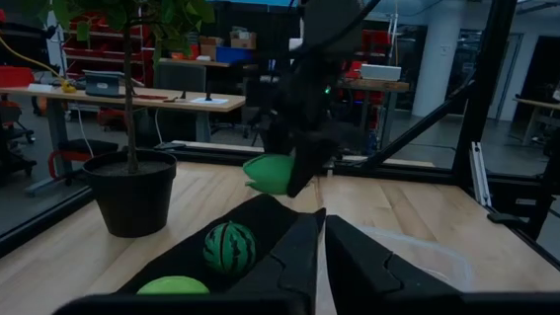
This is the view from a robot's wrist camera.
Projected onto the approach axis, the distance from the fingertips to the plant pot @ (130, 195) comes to 30 cm.
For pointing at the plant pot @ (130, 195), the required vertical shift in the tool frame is down.
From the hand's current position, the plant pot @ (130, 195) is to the left.
